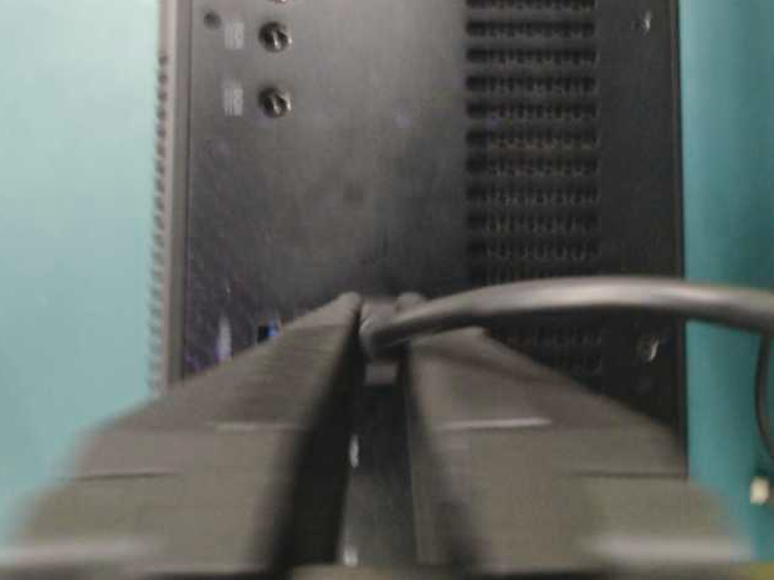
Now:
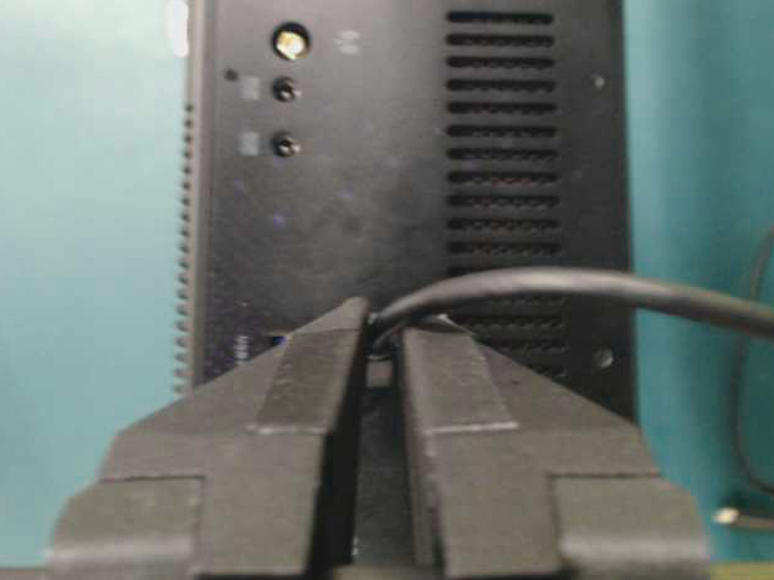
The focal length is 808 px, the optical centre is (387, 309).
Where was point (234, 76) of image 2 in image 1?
[214, 20]
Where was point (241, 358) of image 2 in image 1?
[224, 352]
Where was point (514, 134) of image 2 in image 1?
[545, 88]
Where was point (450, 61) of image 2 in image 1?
[469, 0]
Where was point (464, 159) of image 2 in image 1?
[485, 117]
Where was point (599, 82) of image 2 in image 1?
[647, 23]
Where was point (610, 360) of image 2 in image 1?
[654, 351]
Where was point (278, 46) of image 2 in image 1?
out of view
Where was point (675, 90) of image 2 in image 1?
[720, 34]
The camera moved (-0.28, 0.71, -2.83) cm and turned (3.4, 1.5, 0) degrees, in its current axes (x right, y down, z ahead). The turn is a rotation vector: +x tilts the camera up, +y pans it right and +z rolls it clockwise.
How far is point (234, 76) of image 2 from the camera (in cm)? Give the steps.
Match in image 1: (214, 20)
Lens distortion: small
Corrected for the turn = (214, 20) rotated by (-3.4, -1.5, 0) degrees = (195, 71)
Shift in x = 195 - 234 = -39 px
Pixels from centre = 195 - 387 = -192 px
Depth = (focal length · move right - pixels from centre · move ahead) / shift = (808 · (-0.28) - (-192) · (-2.83)) / (-39) = (-226.24 - 543.36) / (-39) = -769.6 / (-39) = 19.7 cm
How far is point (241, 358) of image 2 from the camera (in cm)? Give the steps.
Match in image 1: (224, 352)
Lens distortion: small
Corrected for the turn = (224, 352) rotated by (-3.4, -1.5, 0) degrees = (201, 401)
Shift in y = 401 - 358 = 43 px
Pixels from centre = 401 - 309 = 92 px
Depth = (focal length · move down - pixels from centre · move ahead) / shift = (808 · 0.71 - 92 · (-2.83)) / 43 = (573.68 - (-260.36)) / 43 = 834.04 / 43 = 19.4 cm
